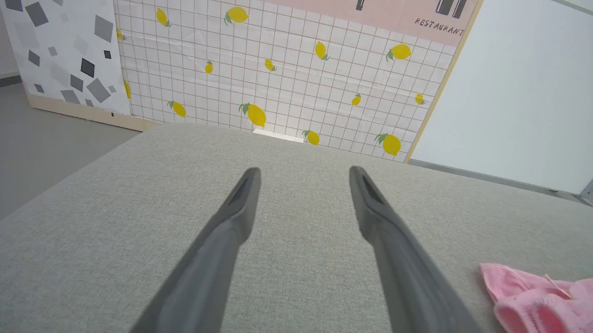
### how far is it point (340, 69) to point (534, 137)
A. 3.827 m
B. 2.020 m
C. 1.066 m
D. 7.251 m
C

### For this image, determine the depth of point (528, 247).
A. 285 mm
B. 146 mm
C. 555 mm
A

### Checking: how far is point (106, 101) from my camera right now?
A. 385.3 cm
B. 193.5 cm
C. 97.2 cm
C

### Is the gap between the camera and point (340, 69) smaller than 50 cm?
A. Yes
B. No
B

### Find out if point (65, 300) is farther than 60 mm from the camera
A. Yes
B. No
A

